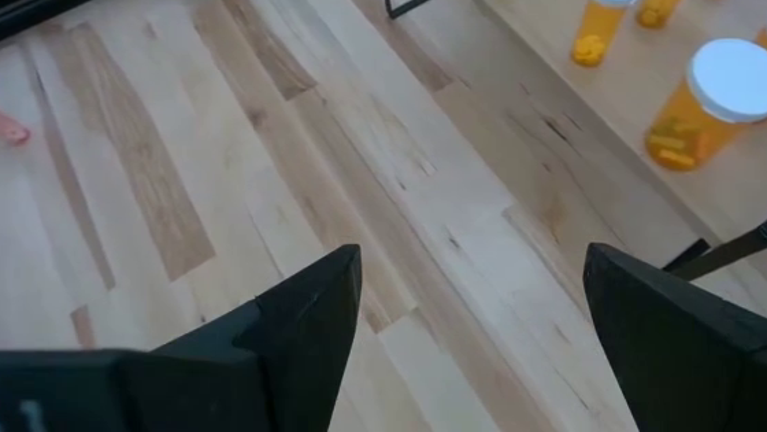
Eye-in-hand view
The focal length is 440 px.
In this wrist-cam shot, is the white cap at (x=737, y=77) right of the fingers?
yes
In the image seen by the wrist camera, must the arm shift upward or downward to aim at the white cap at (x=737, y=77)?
up
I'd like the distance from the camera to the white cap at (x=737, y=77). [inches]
8.4
